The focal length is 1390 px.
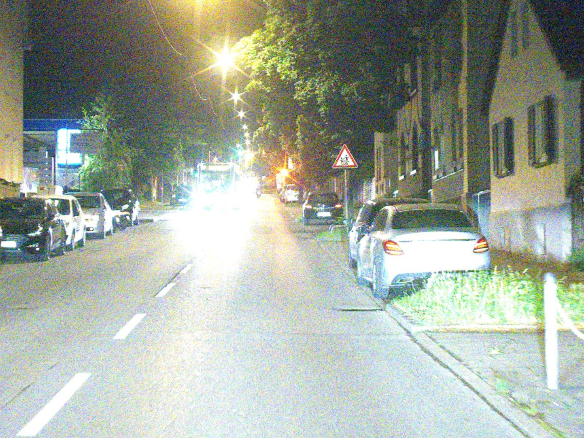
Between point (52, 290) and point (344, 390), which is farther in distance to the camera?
point (52, 290)

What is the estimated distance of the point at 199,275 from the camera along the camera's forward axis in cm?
2615

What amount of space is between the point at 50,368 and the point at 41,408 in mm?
2436

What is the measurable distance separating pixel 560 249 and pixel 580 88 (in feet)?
11.3

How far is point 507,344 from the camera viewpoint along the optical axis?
14553mm

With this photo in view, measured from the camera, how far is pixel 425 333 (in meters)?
15.7

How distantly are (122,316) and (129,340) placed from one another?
275 centimetres

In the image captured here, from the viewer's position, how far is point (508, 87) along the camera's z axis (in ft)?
114

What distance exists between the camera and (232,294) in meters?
21.8

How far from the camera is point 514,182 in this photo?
33942 millimetres

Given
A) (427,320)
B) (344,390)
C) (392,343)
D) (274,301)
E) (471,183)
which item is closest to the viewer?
(344,390)

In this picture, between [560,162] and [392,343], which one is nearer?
[392,343]

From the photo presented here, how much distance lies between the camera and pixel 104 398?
1064 cm

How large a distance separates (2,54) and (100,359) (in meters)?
34.4

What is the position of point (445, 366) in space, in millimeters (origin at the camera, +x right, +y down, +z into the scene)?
(1441, 1380, 13022)

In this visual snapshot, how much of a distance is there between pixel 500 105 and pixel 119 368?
24419 millimetres

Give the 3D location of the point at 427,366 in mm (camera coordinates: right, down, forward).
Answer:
(1269, 1377, 13028)

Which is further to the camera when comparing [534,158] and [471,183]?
[471,183]

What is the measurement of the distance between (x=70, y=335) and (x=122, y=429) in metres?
6.33

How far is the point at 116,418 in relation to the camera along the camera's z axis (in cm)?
977

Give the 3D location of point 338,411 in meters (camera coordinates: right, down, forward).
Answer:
(0.34, 1.40, 10.22)

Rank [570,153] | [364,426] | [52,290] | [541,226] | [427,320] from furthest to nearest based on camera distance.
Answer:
[541,226]
[570,153]
[52,290]
[427,320]
[364,426]

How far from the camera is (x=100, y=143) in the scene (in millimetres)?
65740
